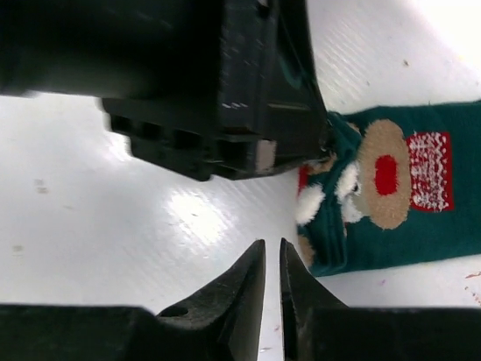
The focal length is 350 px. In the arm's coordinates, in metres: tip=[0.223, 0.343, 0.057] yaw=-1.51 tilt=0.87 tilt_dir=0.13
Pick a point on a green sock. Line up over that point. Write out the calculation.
Green sock: pixel (423, 183)
Going straight down, the gripper lands at: (282, 239)
Error right in the image ≈ 0.074 m
Error up in the image ≈ 0.032 m
Image right, in the arm's axes = (cos(yaw), sin(yaw)) = (cos(-1.51), sin(-1.51)) = (0.061, -0.998)
Image up, in the arm's axes = (-sin(yaw), cos(yaw)) = (0.998, 0.061)
Move = error right × image right + error up × image up = 0.074 × (0.061, -0.998) + 0.032 × (0.998, 0.061) = (0.036, -0.072) m
Goal = tip + move = (0.223, 0.343) + (0.036, -0.072) = (0.259, 0.271) m
Distance to move = √(0.036² + (-0.072)²) = 0.080 m
Lined up before moving (within 0.02 m)? 0.080 ≥ 0.02, so no
